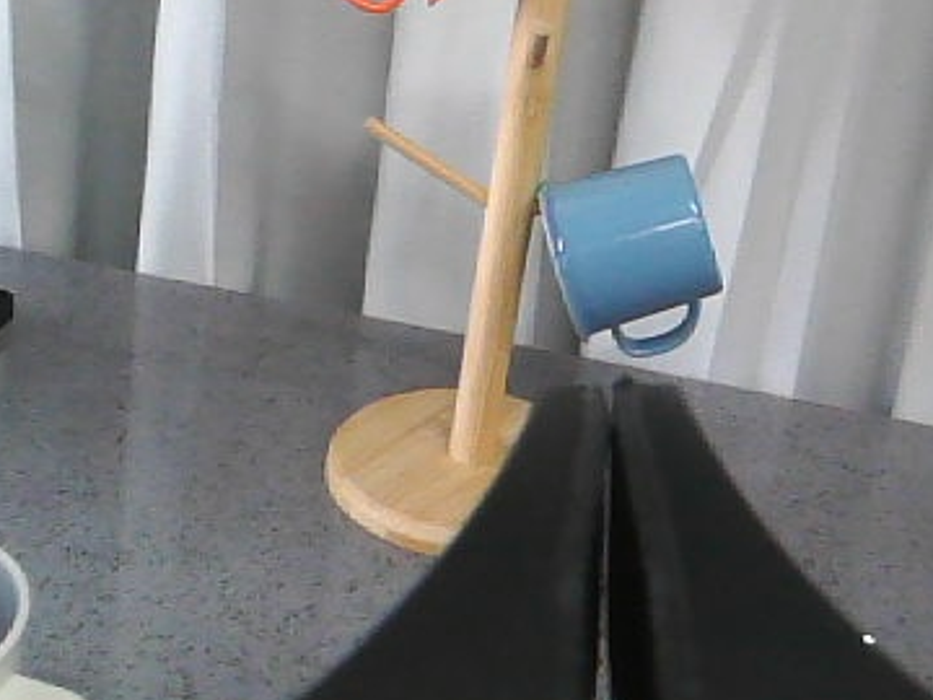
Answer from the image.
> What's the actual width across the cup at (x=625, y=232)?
About 6.7 centimeters.
